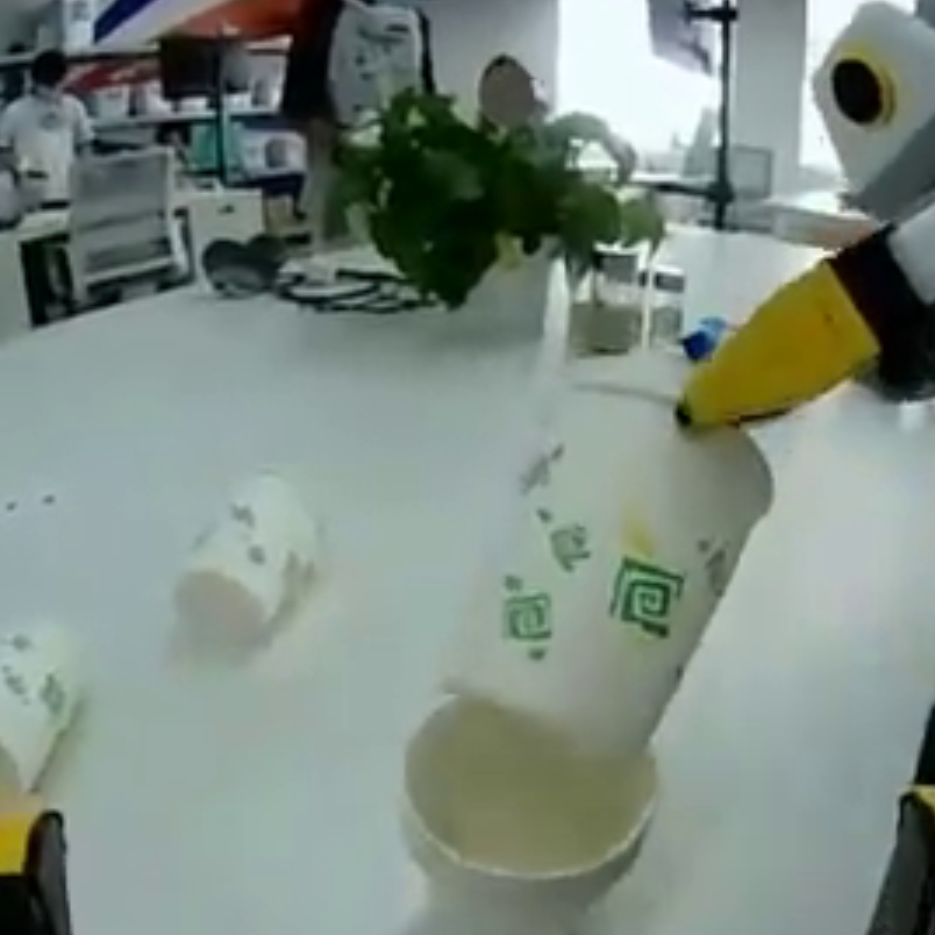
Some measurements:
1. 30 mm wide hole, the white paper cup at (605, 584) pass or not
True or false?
False
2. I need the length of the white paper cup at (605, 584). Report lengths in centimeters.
Somewhere around 7.6 cm.
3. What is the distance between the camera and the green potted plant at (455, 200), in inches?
Depth: 29.2 in.
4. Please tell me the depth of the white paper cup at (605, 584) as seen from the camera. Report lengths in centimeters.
Somewhere near 16.6 cm.
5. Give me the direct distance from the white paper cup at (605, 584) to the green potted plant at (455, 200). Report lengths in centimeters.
Close to 65.4 cm.
